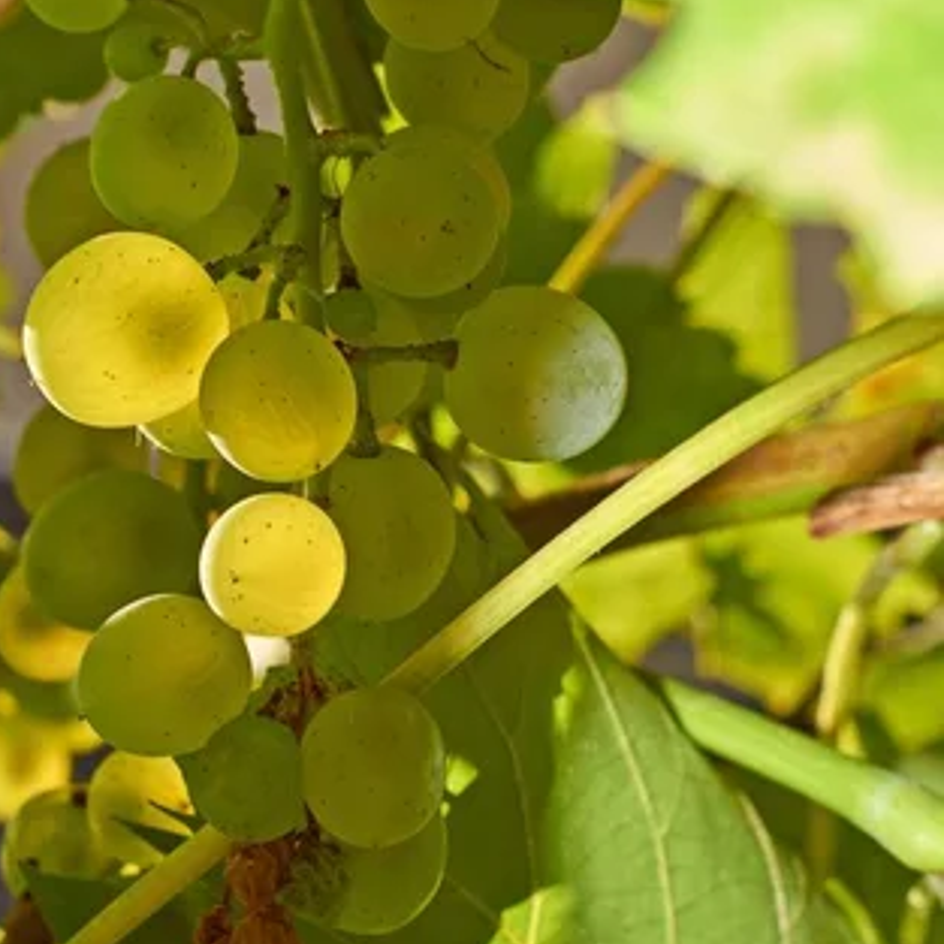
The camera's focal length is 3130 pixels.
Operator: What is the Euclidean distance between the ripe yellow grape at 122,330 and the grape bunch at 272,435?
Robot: 0.014m
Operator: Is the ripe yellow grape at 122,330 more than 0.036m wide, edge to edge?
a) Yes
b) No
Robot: b
